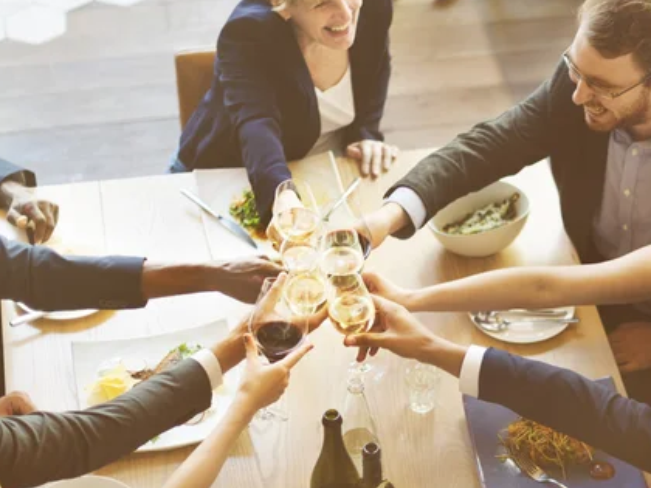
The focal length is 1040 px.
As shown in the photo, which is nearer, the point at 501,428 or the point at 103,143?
the point at 501,428

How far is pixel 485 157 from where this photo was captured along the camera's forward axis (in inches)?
99.0

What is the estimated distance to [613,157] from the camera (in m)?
2.55

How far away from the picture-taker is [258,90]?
2767 millimetres

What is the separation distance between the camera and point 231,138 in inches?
111

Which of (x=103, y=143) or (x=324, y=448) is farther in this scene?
(x=103, y=143)

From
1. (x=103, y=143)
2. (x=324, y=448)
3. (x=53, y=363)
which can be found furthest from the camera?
(x=103, y=143)

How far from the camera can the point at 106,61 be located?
4.70 m

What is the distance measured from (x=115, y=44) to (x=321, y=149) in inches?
79.1

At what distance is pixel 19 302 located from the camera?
7.58ft

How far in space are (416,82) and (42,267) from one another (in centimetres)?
258

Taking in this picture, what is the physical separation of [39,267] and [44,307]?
0.29ft

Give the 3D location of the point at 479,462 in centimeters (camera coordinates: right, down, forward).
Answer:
(30, 42, 198)

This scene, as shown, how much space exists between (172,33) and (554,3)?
5.83ft

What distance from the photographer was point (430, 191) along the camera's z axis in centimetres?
245

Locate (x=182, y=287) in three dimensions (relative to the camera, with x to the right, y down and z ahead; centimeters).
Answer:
(-32, 10, 232)

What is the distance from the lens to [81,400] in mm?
2138

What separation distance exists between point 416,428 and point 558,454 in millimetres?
282

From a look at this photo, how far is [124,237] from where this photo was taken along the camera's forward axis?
100 inches

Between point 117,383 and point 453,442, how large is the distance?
2.28ft

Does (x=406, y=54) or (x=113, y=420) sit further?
(x=406, y=54)

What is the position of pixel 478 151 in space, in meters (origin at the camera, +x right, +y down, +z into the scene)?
(0.37, -0.22, 2.52)

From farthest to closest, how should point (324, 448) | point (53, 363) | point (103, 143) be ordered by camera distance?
point (103, 143) > point (53, 363) > point (324, 448)
